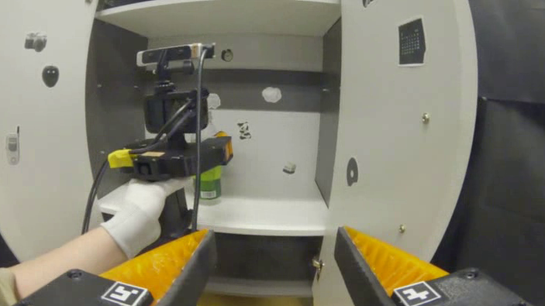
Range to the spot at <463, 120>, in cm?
11.4cm.
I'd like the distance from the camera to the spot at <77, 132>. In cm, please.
35.7cm.
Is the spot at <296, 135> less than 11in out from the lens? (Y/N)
N.
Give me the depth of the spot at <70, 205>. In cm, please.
33.9cm.
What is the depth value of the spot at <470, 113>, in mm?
113mm.
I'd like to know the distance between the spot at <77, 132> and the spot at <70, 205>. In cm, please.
15.7cm.
